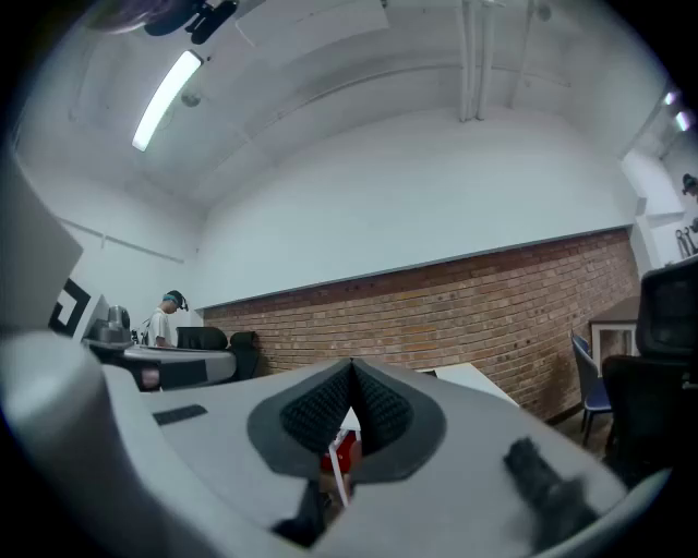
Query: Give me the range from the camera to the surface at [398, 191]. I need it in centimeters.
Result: 112.1 centimeters.
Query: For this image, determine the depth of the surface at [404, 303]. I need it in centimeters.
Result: 109.0 centimeters.
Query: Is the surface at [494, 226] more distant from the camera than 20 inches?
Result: Yes.
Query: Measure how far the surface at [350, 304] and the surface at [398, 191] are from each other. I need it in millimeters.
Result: 924 millimeters.
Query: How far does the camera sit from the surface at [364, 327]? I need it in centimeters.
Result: 114.5 centimeters.
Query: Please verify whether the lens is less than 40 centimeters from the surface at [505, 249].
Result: No.
